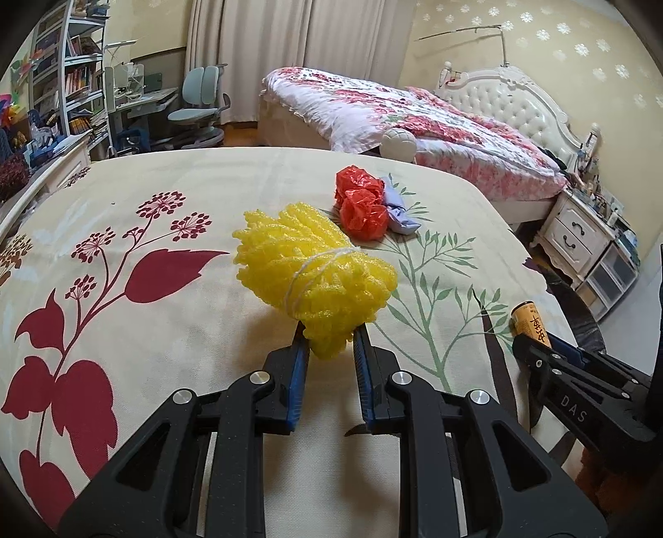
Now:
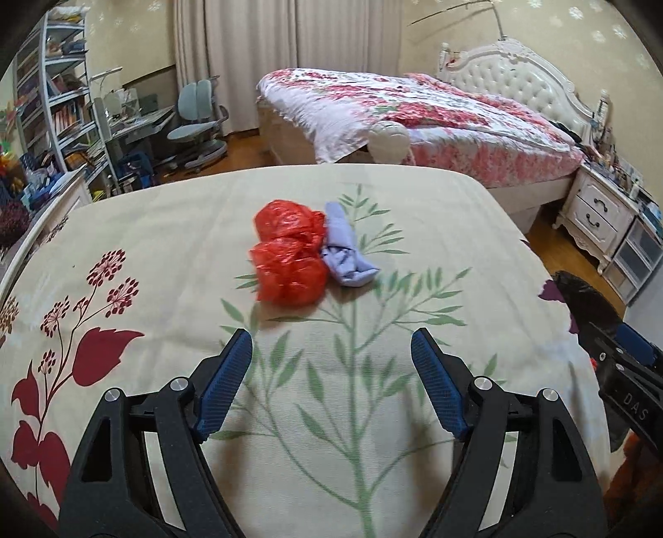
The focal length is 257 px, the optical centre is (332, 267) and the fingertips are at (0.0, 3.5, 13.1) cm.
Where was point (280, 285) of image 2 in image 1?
[364, 220]
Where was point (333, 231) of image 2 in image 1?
[388, 196]
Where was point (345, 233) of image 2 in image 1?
[397, 198]
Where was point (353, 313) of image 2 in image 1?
[406, 250]
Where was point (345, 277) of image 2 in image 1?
[402, 224]
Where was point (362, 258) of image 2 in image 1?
[407, 217]
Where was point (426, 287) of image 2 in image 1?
[449, 243]
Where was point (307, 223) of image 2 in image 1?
[377, 184]
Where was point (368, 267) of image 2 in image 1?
[413, 222]
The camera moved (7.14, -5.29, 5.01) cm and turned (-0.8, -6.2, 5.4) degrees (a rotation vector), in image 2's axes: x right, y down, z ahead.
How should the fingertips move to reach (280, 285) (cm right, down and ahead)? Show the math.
Same point in image 1: (364, 220)
Lens distortion: small
With the camera's turn undone = (364, 220) rotated by (0.8, 6.2, -5.4) degrees = (388, 211)
Parallax in x = 388 − 280 = 108 px
Pixels from centre = 388 − 332 = 56 px
Depth = (focal length × move right − pixels from centre × move ahead) ÷ parallax = (257 × 7.14 − 56 × 5.01) ÷ 108 = (1834.98 − 280.56) ÷ 108 = 1554.42 ÷ 108 = 14.4 cm
Right of the camera = (x − centre x) × depth ÷ focal length = (280 − 332) × 14.4 ÷ 257 = -2.9 cm
Down from the camera = (y − centre y) × depth ÷ focal length = (285 − 267) × 14.4 ÷ 257 = 1.0 cm
From the fingertips = (right, down, depth) − fingertips = (-2.9, 1.0, 14.4) − (0.0, 3.5, 13.1) = (-2.9, -2.5, 1.3) cm
Between the fingers? no
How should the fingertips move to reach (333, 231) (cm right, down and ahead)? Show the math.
Same point in image 1: (388, 196)
Lens distortion: small
With the camera's turn undone = (388, 196) rotated by (0.8, 6.2, -5.4) degrees = (411, 184)
Parallax in x = 411 − 333 = 78 px
Pixels from centre = 411 − 332 = 79 px
Depth = (focal length × move right − pixels from centre × move ahead) ÷ parallax = (257 × 7.14 − 79 × 5.01) ÷ 78 = (1834.98 − 395.79) ÷ 78 = 1439.19 ÷ 78 = 18.5 cm
Right of the camera = (x − centre x) × depth ÷ focal length = (333 − 332) × 18.5 ÷ 257 = 0.1 cm
Down from the camera = (y − centre y) × depth ÷ focal length = (231 − 267) × 18.5 ÷ 257 = -2.6 cm
From the fingertips = (right, down, depth) − fingertips = (0.1, -2.6, 18.5) − (0.0, 3.5, 13.1) = (0.1, -6.1, 5.4) cm
Between the fingers? no
